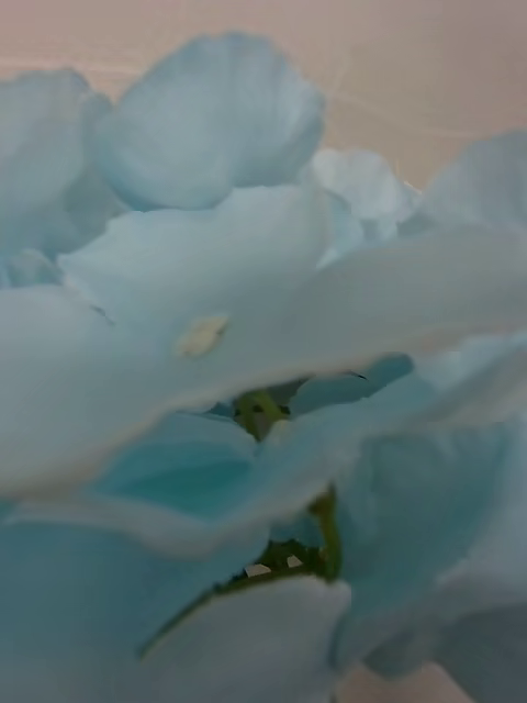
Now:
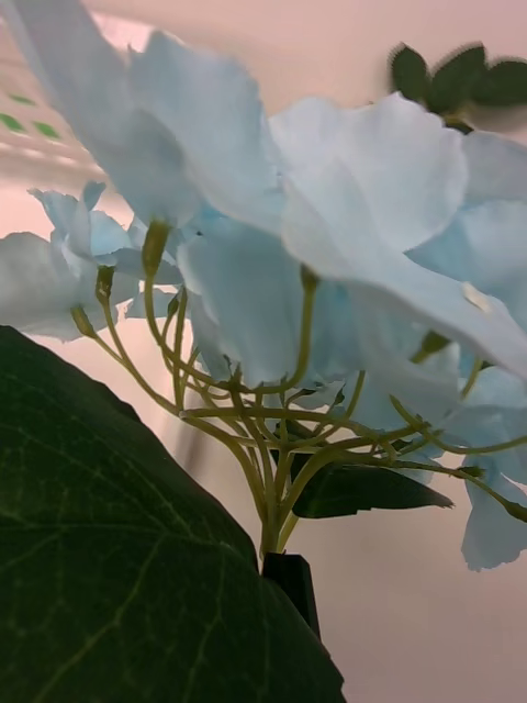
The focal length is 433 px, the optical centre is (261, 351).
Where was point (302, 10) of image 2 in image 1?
out of view
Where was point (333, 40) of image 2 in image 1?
out of view
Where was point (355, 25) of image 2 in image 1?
out of view
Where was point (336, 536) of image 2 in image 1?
out of view
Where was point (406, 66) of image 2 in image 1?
out of view
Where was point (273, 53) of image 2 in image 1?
out of view
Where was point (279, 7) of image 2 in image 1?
out of view
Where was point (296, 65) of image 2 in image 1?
out of view
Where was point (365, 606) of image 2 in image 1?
out of view
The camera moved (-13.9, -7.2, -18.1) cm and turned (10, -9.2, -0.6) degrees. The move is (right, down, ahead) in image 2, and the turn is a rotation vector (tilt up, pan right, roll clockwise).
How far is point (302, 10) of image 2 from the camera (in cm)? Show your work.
In image 1: out of view, so can't triangulate
Depth by eye ≈ 31.4 cm
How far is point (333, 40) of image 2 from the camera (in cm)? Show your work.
In image 1: out of view, so can't triangulate
Depth by eye ≈ 31.2 cm
